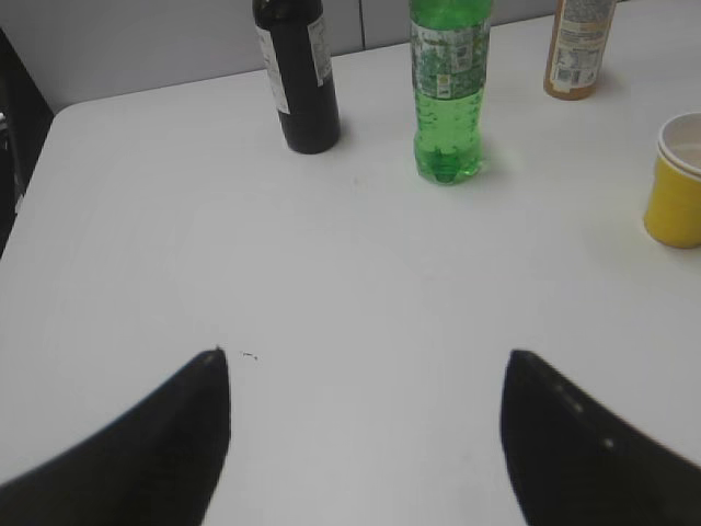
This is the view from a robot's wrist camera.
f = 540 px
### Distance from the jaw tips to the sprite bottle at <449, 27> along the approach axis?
Roughly 0.308 meters.

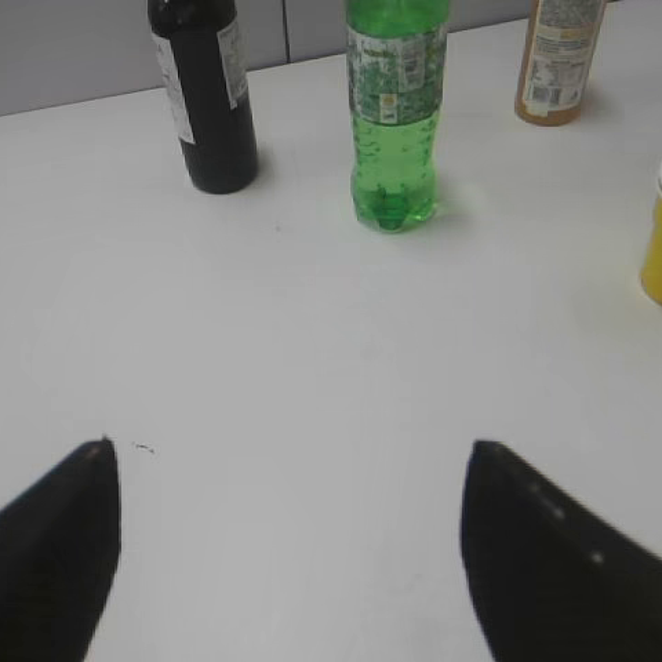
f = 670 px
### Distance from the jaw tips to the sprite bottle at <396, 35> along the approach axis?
Roughly 0.307 meters.

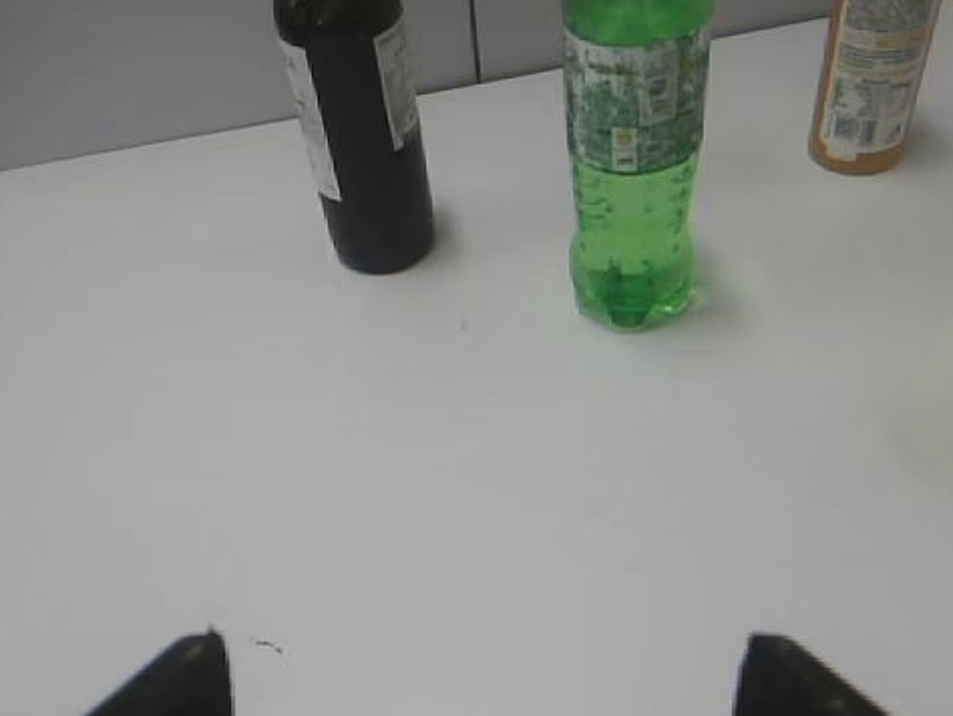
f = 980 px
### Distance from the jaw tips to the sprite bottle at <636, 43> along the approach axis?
Roughly 0.307 meters.

